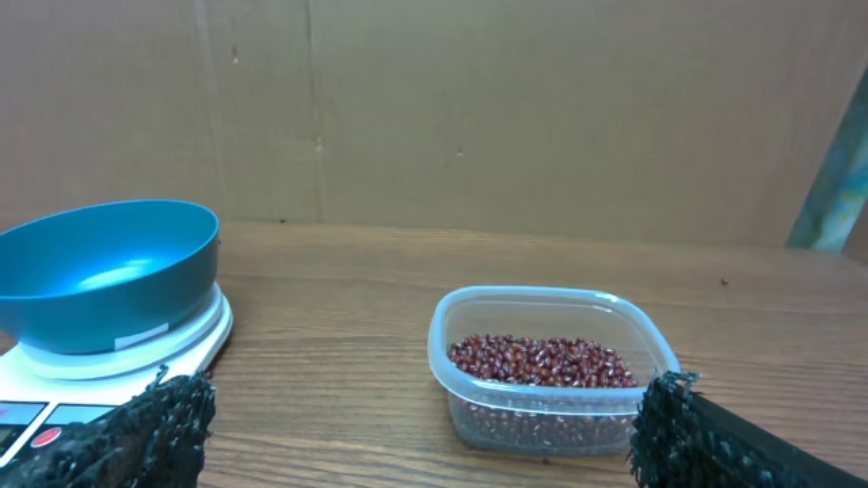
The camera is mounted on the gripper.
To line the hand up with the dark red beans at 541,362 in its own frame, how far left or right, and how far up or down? 8.0cm right and 14.0cm down
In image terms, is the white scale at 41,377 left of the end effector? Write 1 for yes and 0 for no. 1
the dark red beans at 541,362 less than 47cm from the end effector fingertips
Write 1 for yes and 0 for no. 1
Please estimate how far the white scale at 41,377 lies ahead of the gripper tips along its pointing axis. 17.2cm
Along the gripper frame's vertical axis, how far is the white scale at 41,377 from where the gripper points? 14.8cm down
